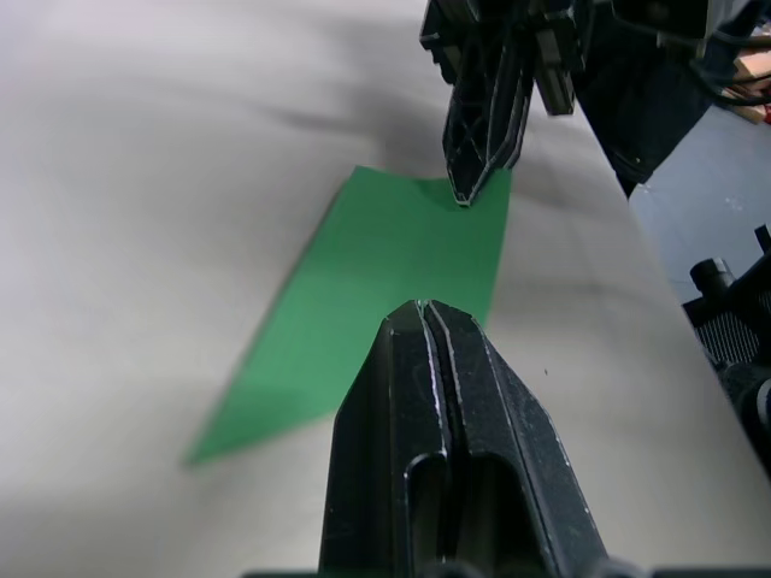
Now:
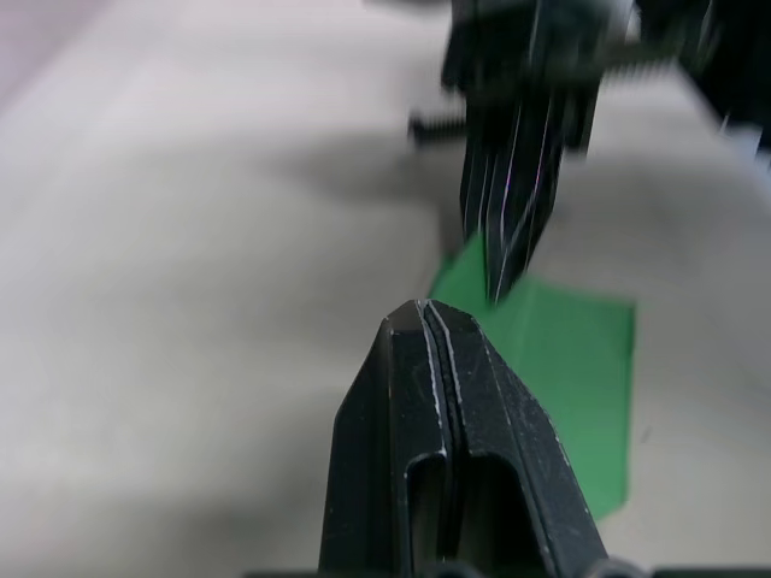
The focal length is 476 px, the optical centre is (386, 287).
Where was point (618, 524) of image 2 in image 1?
hidden
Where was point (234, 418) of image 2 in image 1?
[216, 330]
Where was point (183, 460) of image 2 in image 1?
[168, 363]
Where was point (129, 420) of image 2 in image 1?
[108, 324]
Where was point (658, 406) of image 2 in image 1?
[553, 354]
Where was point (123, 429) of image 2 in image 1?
[103, 331]
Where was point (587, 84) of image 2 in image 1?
moved
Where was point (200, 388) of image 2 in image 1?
[180, 302]
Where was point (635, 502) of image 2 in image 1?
hidden
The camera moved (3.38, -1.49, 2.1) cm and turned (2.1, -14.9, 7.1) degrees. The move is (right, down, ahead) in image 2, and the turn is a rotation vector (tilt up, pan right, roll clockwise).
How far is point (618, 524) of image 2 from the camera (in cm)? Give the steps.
In image 1: hidden, so can't triangulate
Estimated depth: about 12.5 cm
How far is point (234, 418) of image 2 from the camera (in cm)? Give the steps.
In image 1: (216, 330)
Lens distortion: small
Corrected for the turn = (216, 330) rotated by (-2.1, 14.9, -7.1) degrees = (353, 357)
Disparity in x = 353 - 234 = 119 px
Pixels from centre = 353 - 386 = -33 px
Depth = (focal length * move right - pixels from centre * move ahead) / disparity = (476 * 3.38 - (-33) * 2.1) / 119 = (1608.88 - (-69.3)) / 119 = 1678.18 / 119 = 14.1 cm
